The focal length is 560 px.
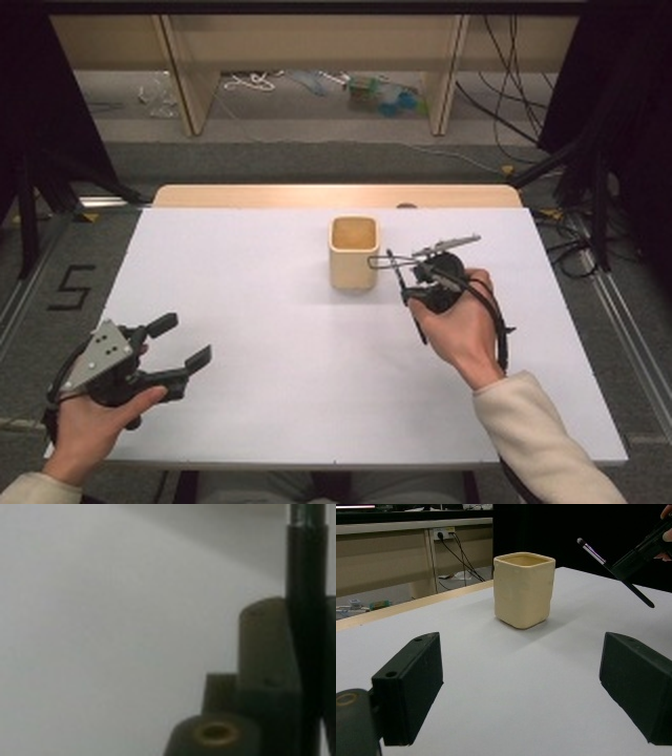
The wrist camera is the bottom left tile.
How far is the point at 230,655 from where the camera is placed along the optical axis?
21.2 centimetres

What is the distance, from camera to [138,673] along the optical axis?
0.217 metres

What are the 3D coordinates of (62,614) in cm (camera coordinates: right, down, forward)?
(-4.1, -0.6, 23.3)

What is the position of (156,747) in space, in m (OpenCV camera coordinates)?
(-0.003, 0.042, 0.206)

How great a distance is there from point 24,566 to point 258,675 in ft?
0.609

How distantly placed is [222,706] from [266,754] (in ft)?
0.038

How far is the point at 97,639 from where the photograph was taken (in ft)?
0.740

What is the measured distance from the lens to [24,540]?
249 mm

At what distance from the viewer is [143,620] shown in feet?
0.736

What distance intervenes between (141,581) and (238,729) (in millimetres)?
165

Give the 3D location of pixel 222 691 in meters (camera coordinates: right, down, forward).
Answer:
(0.009, 0.009, 0.086)

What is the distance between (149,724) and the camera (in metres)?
0.209

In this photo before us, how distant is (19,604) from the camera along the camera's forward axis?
23.8 centimetres

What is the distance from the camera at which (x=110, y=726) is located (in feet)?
0.697

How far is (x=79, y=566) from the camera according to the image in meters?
0.239

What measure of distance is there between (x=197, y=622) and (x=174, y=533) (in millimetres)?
42

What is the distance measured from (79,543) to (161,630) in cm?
5.5
